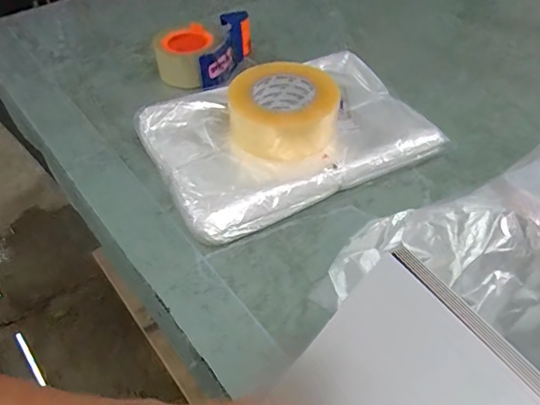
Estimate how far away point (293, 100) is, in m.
0.534
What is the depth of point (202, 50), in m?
0.683
